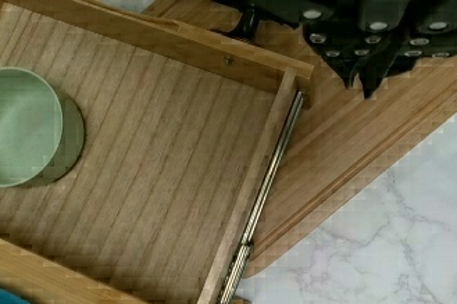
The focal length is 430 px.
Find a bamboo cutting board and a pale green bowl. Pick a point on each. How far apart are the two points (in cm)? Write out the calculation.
Bamboo cutting board: at (366, 152), depth ≈ 43.2 cm
Pale green bowl: at (15, 125), depth ≈ 44.7 cm
Offset in the image plane ≈ 36.2 cm
Depth offset = 44.7 - 43.2 = 1.5 cm
Straight-line distance = √(offset in the image plane² + depth offset²) = √(36.2² + 1.5²) = 36.2 cm
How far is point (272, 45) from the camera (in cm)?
45.0
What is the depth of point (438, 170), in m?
0.437
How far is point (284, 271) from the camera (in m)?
0.441
